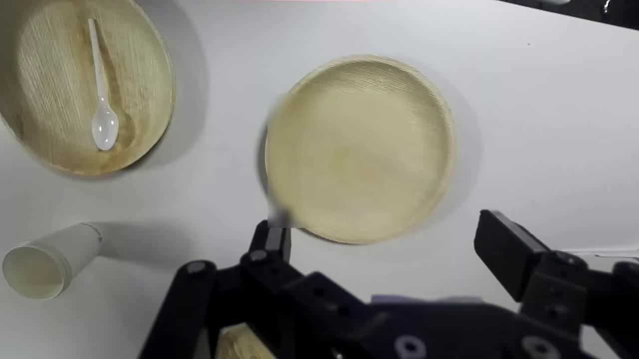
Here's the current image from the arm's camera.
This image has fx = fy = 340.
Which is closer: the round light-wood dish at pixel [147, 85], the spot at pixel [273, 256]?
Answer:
the spot at pixel [273, 256]
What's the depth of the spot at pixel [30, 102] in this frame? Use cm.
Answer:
46.0 cm
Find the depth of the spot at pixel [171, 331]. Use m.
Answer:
0.082 m
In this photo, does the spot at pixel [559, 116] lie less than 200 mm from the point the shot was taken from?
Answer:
no
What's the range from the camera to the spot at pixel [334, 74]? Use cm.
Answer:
42.8 cm
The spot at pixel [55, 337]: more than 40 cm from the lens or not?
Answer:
yes
